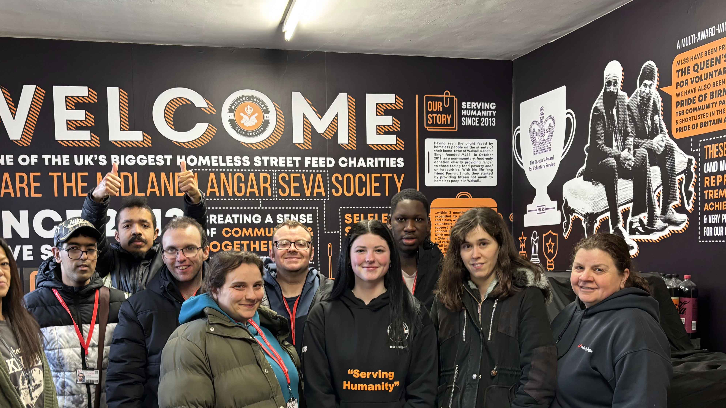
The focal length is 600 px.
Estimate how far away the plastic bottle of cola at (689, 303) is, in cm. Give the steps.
Endpoints: (687, 274), (690, 333)
True size ≈ 32.3 cm
Size in the image = √((690 − 687)² + (333 − 274)²) = 59 px
Distance = focal length × true size ÷ size in the image = 600 × 32.3 ÷ 59 = 328.5 cm
